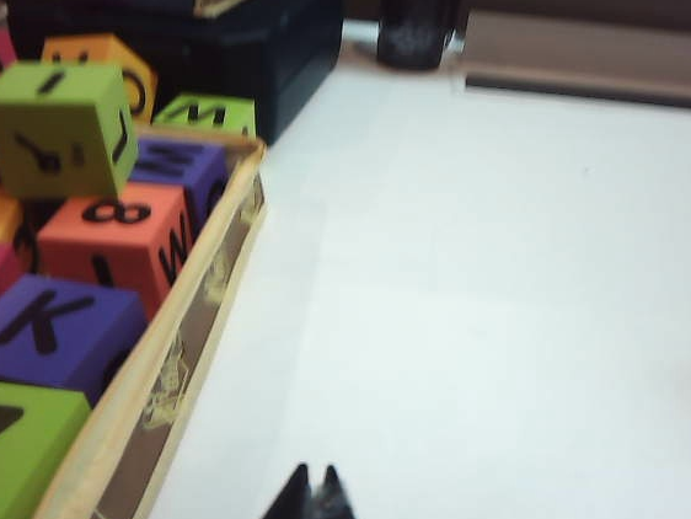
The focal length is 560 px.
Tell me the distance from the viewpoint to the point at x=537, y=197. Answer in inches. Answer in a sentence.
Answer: The camera sees the point at x=537, y=197 at a depth of 16.2 in.
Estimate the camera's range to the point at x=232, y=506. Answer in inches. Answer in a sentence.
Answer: The camera sees the point at x=232, y=506 at a depth of 8.3 in.
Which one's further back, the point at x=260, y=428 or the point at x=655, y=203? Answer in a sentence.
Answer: Of the point at x=260, y=428 and the point at x=655, y=203, the more distant from the viewpoint is the point at x=655, y=203.
